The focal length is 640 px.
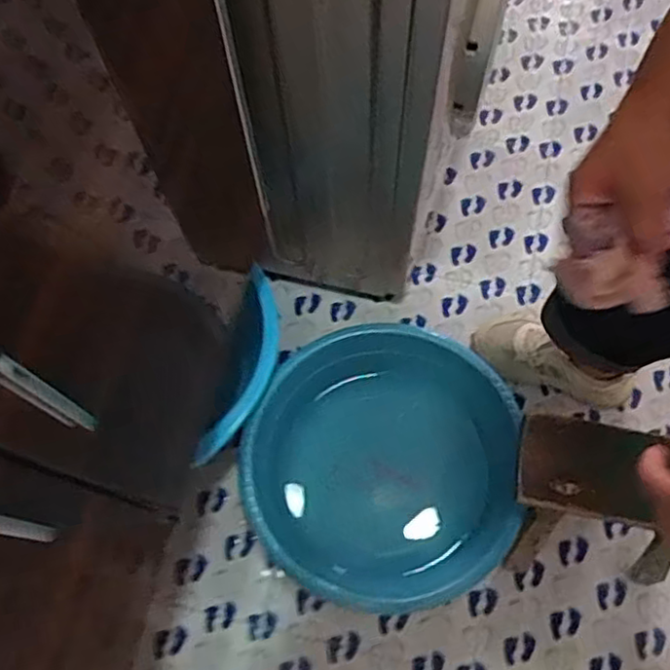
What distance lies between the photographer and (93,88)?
1215mm

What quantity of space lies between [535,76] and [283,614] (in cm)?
109.9

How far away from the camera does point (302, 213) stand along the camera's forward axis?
3.360 feet

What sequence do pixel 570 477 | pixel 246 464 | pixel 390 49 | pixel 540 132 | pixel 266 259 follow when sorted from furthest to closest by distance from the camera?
pixel 540 132 → pixel 266 259 → pixel 246 464 → pixel 570 477 → pixel 390 49

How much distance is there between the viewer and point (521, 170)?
1192 millimetres

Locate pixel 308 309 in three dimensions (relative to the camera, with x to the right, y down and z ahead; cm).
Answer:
(-4.5, -4.3, 108.7)

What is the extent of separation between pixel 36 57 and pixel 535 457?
1099 millimetres

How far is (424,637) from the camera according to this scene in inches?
34.39

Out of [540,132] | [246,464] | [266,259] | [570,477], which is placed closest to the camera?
[570,477]

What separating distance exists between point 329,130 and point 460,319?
0.374 meters

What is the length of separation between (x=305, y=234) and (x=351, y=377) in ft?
0.830

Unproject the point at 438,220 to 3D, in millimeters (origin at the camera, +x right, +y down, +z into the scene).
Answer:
(185, -203, 1140)

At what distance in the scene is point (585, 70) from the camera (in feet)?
4.173

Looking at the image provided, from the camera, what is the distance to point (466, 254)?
112.1 centimetres

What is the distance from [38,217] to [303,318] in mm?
481

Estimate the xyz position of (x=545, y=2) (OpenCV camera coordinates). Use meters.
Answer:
(0.445, -0.699, 1.362)

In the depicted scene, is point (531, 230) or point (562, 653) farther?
point (531, 230)

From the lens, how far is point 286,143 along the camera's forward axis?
91.0 cm

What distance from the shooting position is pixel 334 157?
3.124ft

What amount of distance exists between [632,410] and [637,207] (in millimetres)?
647

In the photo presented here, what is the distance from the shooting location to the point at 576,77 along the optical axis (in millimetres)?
1277

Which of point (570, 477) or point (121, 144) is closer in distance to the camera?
point (570, 477)

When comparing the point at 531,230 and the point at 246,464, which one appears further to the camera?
the point at 531,230
